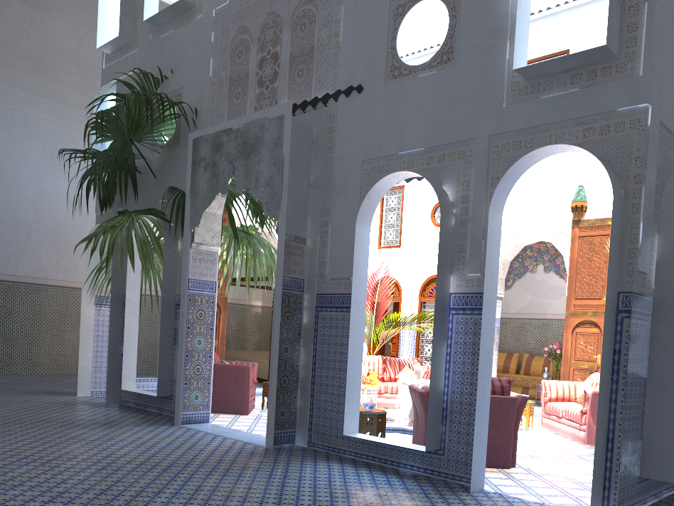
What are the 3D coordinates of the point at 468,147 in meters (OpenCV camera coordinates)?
(0.76, -0.60, 3.77)

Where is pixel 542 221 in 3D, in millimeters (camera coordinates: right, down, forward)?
(2695, -396, 8339)

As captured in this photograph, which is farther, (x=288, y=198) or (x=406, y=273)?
(x=406, y=273)

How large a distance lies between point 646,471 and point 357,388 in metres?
1.76

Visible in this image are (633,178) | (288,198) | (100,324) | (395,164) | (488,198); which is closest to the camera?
(633,178)

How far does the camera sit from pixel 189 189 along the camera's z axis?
17.2 feet

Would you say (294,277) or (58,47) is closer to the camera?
(294,277)

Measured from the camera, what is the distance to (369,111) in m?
4.35

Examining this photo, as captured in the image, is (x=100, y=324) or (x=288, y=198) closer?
(x=288, y=198)

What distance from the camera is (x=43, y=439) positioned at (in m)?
4.05

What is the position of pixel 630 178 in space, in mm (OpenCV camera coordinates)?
(1415, -348, 3099)

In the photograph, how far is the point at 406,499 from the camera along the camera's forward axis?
3.02 m

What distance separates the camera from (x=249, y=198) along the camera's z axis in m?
5.81

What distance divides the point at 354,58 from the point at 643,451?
10.1 feet

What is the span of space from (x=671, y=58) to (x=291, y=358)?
286 cm

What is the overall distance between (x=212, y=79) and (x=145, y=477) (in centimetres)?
365

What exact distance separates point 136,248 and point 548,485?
4325 mm

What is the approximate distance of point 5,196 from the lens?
29.4 ft

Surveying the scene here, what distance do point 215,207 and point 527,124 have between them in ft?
8.91

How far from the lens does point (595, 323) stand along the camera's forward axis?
759 centimetres

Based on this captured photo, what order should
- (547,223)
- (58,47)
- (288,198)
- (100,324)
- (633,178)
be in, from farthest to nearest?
(58,47) > (547,223) > (100,324) > (288,198) > (633,178)

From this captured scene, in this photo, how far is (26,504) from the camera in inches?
101

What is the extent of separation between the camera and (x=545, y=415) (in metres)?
6.74
